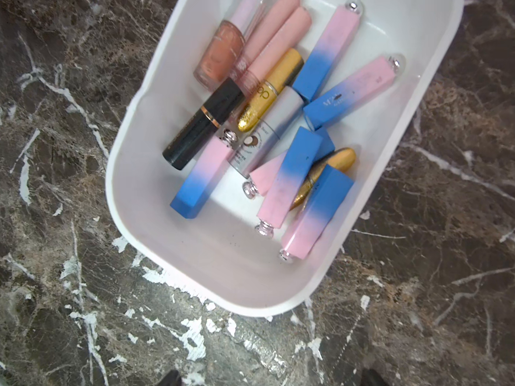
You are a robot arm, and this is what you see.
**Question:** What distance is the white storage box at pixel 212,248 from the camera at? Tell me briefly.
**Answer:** 22.0 cm.

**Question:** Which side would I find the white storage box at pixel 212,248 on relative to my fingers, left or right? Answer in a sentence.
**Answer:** That's left.

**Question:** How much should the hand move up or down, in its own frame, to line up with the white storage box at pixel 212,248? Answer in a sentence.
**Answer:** Move the gripper 3.1 cm down.

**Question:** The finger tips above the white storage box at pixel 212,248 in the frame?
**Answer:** No.

